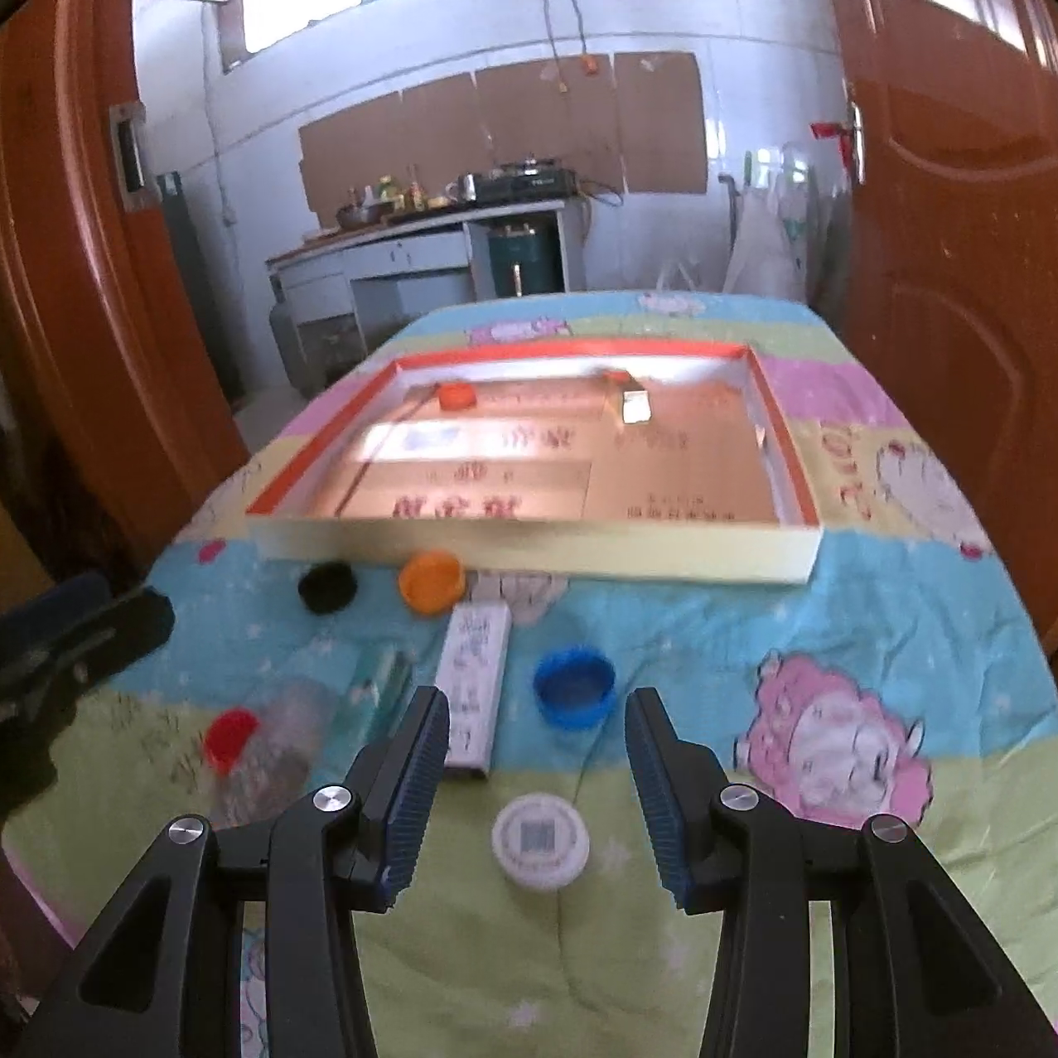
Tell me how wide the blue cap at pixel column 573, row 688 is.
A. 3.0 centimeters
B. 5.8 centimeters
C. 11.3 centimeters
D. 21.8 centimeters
A
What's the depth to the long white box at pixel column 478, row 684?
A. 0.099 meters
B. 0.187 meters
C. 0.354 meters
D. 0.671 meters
B
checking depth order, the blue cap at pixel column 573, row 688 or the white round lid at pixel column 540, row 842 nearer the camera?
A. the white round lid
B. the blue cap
A
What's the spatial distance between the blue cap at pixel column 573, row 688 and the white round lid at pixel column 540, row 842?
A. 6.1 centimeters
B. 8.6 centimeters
A
